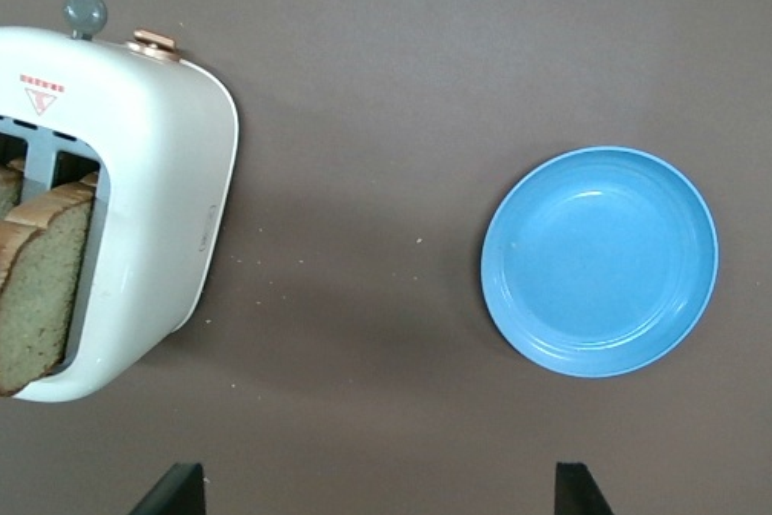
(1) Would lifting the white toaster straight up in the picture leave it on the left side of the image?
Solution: Yes.
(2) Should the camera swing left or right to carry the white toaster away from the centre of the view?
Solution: Right.
